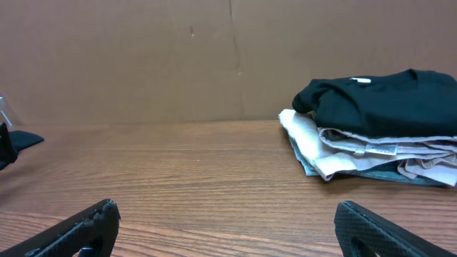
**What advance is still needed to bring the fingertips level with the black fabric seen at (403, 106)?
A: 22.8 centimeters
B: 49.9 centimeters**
A

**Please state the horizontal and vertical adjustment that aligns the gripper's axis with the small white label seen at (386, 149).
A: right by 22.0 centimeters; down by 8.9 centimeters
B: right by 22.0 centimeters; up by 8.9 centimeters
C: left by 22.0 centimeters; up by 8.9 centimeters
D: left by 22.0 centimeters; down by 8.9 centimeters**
A

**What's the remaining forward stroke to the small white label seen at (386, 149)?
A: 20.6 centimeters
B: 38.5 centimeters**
A

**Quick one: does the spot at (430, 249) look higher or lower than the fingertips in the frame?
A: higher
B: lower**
B

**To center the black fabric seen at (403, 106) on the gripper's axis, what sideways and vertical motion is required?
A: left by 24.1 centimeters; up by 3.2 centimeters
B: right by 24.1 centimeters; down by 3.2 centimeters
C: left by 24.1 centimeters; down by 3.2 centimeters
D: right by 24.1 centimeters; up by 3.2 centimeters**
B

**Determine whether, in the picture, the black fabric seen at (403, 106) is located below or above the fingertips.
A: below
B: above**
B

